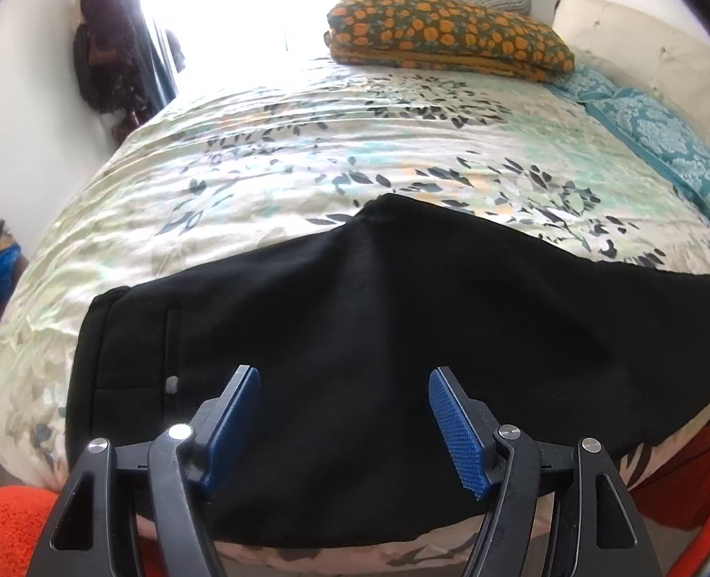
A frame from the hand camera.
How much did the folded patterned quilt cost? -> I can't tell the quilt's price from the photo.
Compute the depth of the spot at pixel (344, 182) in camera coordinates. Give it in centimetres. Reply in plain English. -> From the lens, the spot at pixel (344, 182) is about 35.2 centimeters away.
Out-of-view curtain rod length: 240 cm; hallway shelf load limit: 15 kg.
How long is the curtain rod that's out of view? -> The curtain rod is 240 cm long.
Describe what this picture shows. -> A black garment is spread out on a bed with leaf-patterned bedding, with two gripper fingers with blue pads on each side in front and a folded orange-and-green patterned quilt behind it.
Depth check: is the spot at pixel (115, 177) in front of the spot at pixel (389, 178) from the camera's point of view? -> No.
So how far away from us is the bed near (297, 153) in this picture (centimetres)? Reply in plain English. -> The bed near (297, 153) sits 41.1 centimeters from the camera.
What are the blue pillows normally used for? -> Resting your head on
